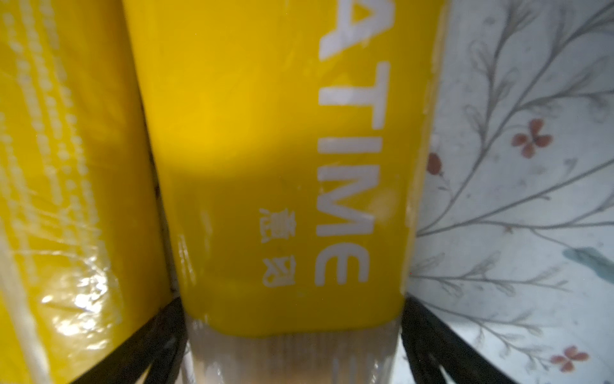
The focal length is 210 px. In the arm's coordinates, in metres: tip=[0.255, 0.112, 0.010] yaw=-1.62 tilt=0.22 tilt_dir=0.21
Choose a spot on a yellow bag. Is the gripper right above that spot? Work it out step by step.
Yellow bag: at (84, 279)
Where the gripper would land: (293, 309)
Gap right in the picture ≈ -0.064 m
Gap up in the picture ≈ 0.029 m
Picture right, in the arm's axes = (cos(yaw), sin(yaw)) = (cos(-1.62), sin(-1.62)) = (-0.049, -0.999)
Picture up, in the arm's axes = (-sin(yaw), cos(yaw)) = (0.999, -0.049)
Move = gap right × picture right + gap up × picture up = -0.064 × (-0.049, -0.999) + 0.029 × (0.999, -0.049) = (0.032, 0.063) m
Target = tip + move = (0.255, 0.112) + (0.032, 0.063) = (0.287, 0.175) m
Distance to move = √(0.032² + 0.063²) = 0.071 m
Lined up (within 0.02 m)? 0.071 ≥ 0.02, so no
